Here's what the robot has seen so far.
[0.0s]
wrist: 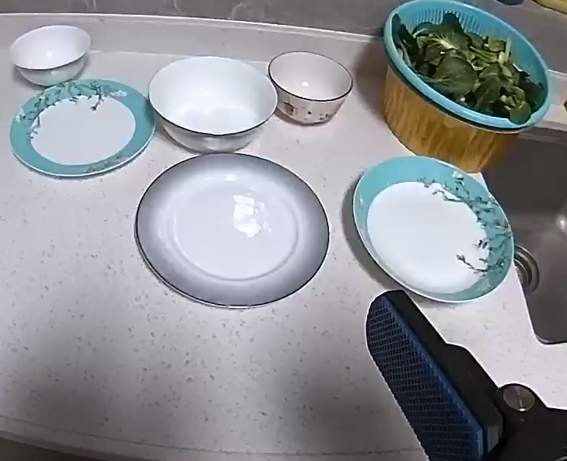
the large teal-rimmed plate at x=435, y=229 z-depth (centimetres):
57.6
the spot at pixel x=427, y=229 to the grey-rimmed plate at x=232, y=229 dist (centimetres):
24.0
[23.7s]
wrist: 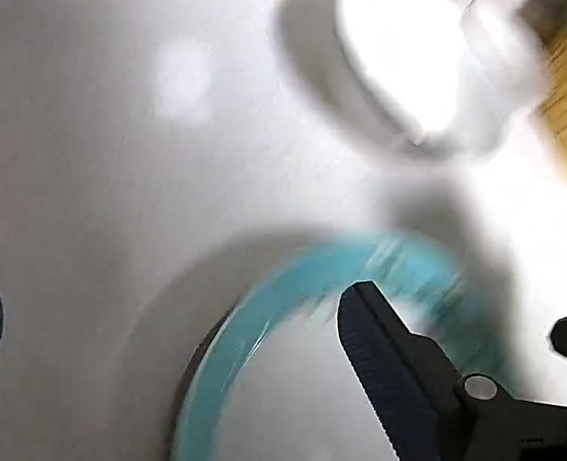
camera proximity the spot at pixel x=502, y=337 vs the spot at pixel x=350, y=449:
spot at pixel x=350, y=449
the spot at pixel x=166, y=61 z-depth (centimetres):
24.0
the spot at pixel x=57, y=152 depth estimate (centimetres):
19.5
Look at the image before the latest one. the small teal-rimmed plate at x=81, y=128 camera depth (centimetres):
57.3
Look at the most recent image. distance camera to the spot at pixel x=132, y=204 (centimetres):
20.6
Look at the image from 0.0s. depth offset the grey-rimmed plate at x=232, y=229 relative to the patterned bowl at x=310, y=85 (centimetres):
-17.9
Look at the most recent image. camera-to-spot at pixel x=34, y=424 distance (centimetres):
15.8
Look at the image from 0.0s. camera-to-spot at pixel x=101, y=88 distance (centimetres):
61.3
